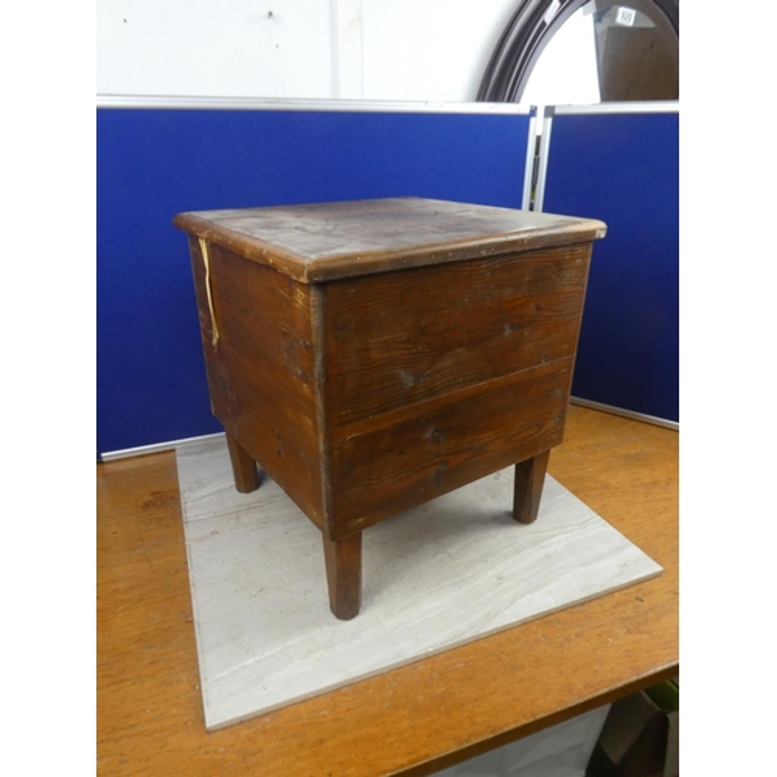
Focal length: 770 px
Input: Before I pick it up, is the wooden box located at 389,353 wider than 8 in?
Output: Yes
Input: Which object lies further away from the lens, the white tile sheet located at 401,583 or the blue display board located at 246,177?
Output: The blue display board
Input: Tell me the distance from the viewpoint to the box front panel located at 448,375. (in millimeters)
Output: Roughly 931 mm
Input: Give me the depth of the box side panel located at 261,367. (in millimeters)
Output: Roughly 959 mm
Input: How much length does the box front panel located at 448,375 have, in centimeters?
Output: Roughly 41.3 cm
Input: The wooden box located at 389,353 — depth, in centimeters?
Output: Roughly 86.6 cm
